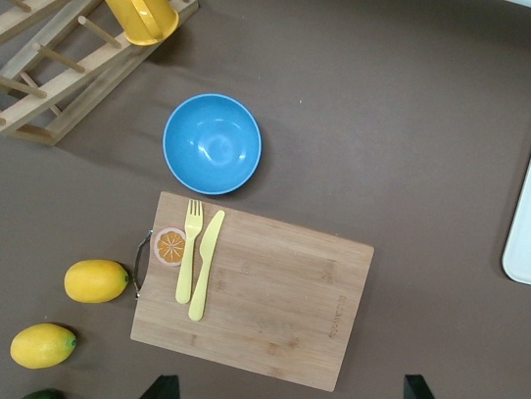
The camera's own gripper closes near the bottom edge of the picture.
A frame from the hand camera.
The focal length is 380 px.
> How far is the wooden cutting board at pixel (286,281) in front of your fingers, counting only the direction they point in centimetres?
40.9 cm
> Operator question: is the wooden cutting board to the gripper's left in this view? (yes/no)
Yes
